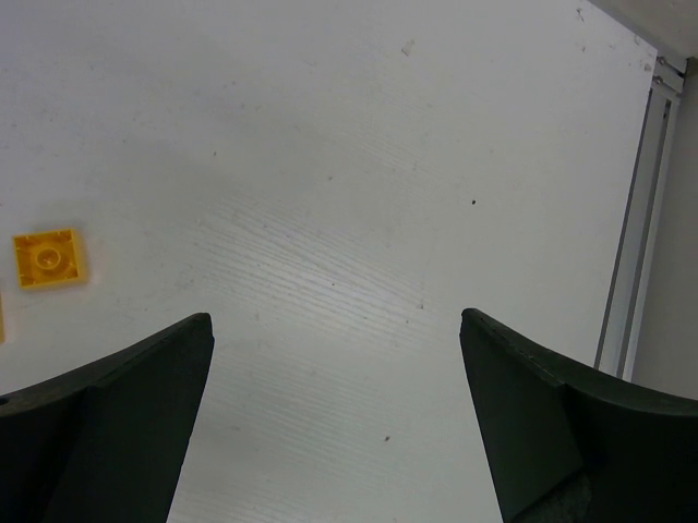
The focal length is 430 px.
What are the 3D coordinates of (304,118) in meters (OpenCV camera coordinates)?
(-0.036, -0.115, 0.338)

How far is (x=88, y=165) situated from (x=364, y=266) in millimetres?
204

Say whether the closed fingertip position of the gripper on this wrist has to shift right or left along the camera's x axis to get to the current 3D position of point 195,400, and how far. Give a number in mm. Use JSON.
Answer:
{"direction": "left", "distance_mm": 43}

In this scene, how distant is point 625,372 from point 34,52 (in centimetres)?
55.1

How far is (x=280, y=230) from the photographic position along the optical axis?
0.318 metres

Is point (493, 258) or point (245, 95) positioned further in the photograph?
point (493, 258)

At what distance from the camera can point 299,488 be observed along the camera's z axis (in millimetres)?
293

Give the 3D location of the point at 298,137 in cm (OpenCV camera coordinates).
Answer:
(-4.1, -9.9, 33.4)

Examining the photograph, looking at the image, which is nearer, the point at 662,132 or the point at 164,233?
the point at 164,233

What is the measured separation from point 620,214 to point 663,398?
1.373 feet

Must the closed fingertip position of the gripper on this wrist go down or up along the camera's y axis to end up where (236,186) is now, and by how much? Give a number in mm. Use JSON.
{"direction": "up", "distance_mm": 76}

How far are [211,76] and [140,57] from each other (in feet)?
0.163

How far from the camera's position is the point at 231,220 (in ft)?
1.012

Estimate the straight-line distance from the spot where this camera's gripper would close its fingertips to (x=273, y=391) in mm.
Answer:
172

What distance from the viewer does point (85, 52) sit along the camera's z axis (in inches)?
11.64

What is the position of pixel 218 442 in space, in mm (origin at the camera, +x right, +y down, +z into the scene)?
(-87, 118, 283)

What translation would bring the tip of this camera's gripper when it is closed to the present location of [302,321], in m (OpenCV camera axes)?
(-0.030, 0.022, 0.163)

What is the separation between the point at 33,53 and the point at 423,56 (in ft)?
0.978

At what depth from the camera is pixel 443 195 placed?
1.200 feet

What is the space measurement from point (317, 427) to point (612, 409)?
0.265 meters

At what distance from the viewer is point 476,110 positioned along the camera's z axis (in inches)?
15.40

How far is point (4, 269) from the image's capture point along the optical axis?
0.262 meters

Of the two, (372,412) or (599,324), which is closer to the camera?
(372,412)

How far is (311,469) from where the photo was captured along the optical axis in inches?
11.73

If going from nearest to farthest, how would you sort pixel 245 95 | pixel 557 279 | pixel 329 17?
pixel 245 95
pixel 329 17
pixel 557 279

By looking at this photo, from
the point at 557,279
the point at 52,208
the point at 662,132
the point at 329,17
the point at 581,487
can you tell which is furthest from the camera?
the point at 662,132

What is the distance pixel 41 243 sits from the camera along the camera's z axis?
256 millimetres
